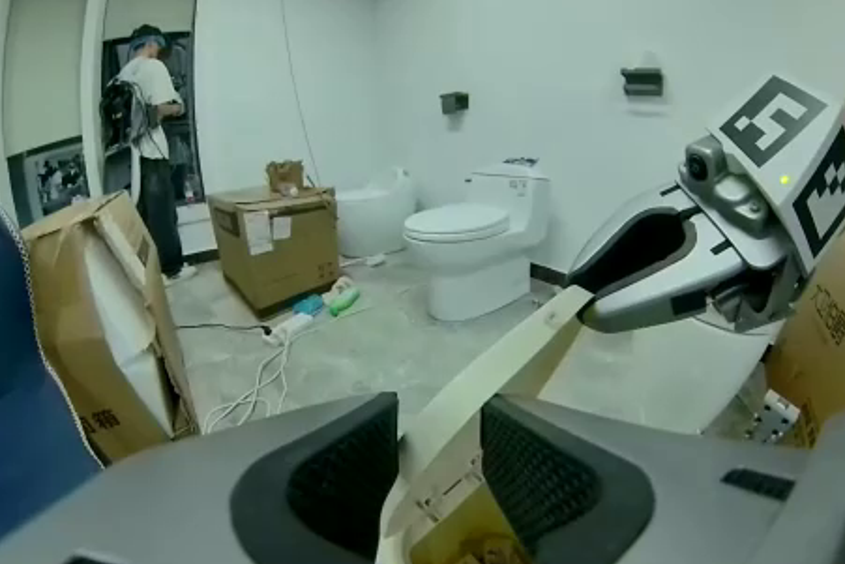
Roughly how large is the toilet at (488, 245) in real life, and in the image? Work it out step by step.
True size ≈ 68.8 cm
Edges: (466, 182), (508, 302)
Size in the image = sqrt((508 - 466)^2 + (302 - 182)^2) = 127 px
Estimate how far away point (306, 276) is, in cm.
137.2
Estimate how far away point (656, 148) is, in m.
1.07
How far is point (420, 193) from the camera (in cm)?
235.7
